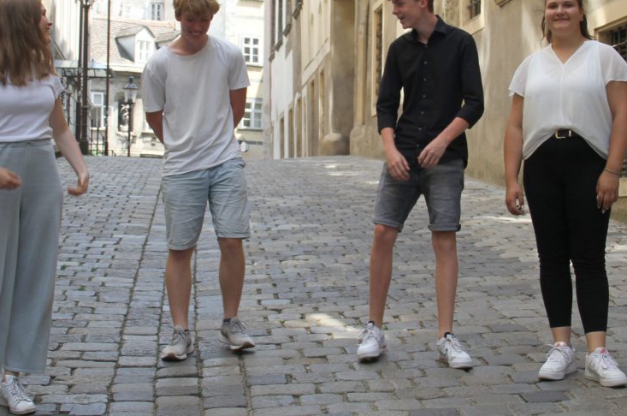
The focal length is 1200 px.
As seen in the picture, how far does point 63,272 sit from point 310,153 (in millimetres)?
26519

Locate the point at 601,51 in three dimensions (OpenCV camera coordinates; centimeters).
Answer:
(133, -72, 552)

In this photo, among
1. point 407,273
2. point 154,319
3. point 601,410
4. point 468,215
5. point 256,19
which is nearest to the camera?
point 601,410

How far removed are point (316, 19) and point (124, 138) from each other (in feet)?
117

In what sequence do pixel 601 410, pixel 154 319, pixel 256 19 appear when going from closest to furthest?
pixel 601 410, pixel 154 319, pixel 256 19

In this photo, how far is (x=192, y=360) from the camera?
6.07 meters

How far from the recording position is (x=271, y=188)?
1607 cm

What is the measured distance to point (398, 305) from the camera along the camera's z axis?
24.7ft

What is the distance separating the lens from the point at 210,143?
605 cm

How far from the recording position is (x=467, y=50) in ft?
19.3

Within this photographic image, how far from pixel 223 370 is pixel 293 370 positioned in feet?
1.12

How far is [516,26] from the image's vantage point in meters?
15.7

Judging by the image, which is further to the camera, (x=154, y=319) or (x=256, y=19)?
(x=256, y=19)

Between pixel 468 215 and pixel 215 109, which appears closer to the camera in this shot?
pixel 215 109

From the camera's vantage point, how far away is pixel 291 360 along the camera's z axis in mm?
6062

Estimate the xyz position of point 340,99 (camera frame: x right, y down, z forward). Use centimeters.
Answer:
(69, -272, 3018)

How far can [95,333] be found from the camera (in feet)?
22.0

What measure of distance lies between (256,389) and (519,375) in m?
1.24

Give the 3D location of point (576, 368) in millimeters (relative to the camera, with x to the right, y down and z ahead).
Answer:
(1236, 755, 5683)

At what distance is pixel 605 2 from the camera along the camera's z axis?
41.0 ft

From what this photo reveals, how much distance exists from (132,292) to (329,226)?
397cm

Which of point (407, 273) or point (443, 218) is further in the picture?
point (407, 273)

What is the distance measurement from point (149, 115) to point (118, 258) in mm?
3472
